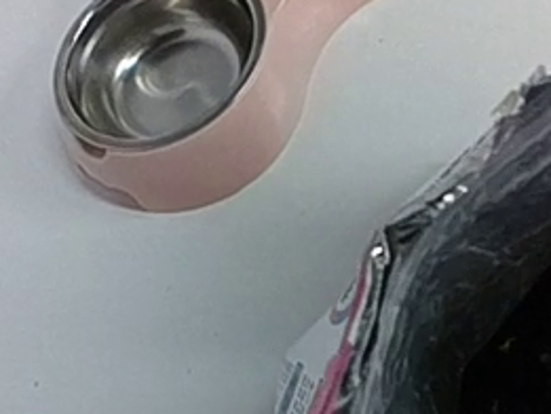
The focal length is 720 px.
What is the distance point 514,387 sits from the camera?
0.24m

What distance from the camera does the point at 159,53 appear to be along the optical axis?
45.3 cm

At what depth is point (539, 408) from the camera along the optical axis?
0.787ft

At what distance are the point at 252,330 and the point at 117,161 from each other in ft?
0.40

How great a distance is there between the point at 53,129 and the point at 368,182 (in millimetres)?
220

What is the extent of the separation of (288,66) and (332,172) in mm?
67

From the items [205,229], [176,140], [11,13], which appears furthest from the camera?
[11,13]

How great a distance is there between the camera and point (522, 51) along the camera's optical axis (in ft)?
1.35

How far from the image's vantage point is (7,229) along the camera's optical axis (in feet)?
1.49

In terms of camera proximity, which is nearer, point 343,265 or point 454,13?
point 343,265

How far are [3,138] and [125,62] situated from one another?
11.4 centimetres

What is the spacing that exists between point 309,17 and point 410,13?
67 mm

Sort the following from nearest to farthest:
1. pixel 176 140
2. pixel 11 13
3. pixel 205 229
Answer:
pixel 176 140
pixel 205 229
pixel 11 13

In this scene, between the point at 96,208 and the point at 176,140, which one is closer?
the point at 176,140

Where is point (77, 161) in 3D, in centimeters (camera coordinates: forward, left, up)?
(42.3, 11.9, 2.8)

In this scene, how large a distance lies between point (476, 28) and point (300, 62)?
0.365 ft

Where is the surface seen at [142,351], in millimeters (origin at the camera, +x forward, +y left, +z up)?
(398, 76, -81)

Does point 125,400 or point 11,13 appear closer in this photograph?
point 125,400

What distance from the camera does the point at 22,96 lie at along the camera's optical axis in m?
0.50

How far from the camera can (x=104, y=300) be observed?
0.42 m

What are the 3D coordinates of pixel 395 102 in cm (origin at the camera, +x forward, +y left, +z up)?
(42.0, -7.1, 6.2)

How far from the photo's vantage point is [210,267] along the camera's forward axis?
408mm

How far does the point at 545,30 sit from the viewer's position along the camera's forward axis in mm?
415
